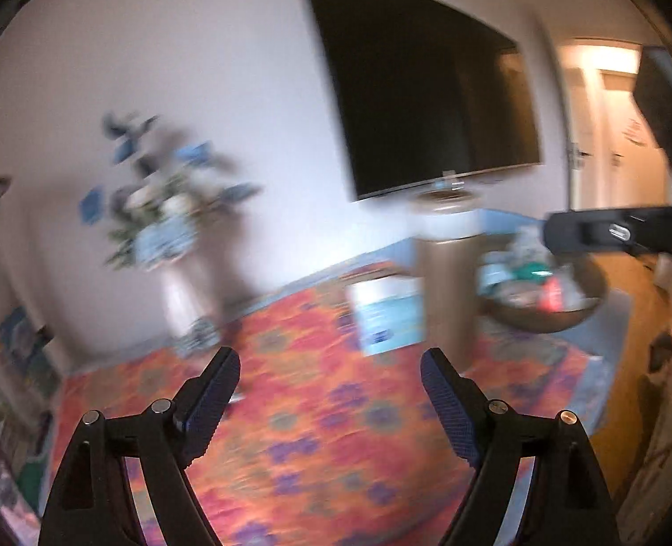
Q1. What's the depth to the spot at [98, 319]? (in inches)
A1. It's about 16 in away.

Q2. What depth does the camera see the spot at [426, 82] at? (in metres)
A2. I'd say 0.48 m.

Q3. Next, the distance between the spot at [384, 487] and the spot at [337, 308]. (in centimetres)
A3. Just about 31 cm.

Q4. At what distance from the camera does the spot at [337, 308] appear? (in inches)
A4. About 18 in from the camera.

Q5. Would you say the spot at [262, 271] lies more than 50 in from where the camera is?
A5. No

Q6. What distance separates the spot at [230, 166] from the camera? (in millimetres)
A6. Approximately 468 mm.

